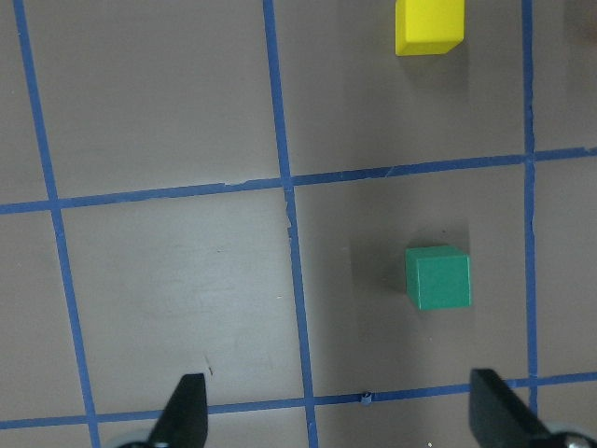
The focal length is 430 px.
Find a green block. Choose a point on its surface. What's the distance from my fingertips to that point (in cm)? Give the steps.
Where the fingertips would meet: pixel (334, 380), depth ≈ 16.0 cm
Green block: pixel (438, 271), depth ≈ 39.6 cm
Forward = object depth − fingertip depth = 39.6 − 16.0 = 23.6 cm
Right of the fingertips ≈ 11.4 cm
Down from the fingertips ≈ -1.6 cm
Distance = √(forward² + right² + down²) = √(23.6² + 11.4² + (-1.6)²) = 26.3 cm
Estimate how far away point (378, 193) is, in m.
0.435
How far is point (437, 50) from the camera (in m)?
0.399
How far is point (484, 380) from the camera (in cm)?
13.5
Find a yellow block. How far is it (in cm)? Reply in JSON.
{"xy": [430, 25], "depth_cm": 36.5}
